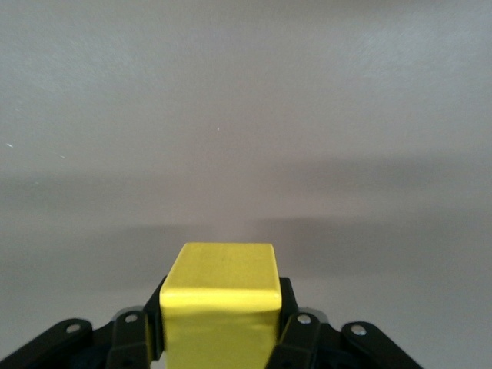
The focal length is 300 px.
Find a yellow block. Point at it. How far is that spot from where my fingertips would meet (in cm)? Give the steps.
Where the fingertips would meet: at (228, 294), depth ≈ 16.4 cm
Yellow block: at (221, 297), depth ≈ 12.5 cm
Ahead = object depth - fingertip depth = 12.5 - 16.4 = -3.9 cm
Right of the fingertips ≈ 0.0 cm
Down from the fingertips ≈ -1.3 cm
Distance = sqrt(ahead^2 + right^2 + down^2) = sqrt((-3.9)^2 + 0.0^2 + (-1.3)^2) = 4.1 cm
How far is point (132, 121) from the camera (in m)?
0.246
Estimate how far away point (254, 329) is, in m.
0.126
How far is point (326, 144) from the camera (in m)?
0.256
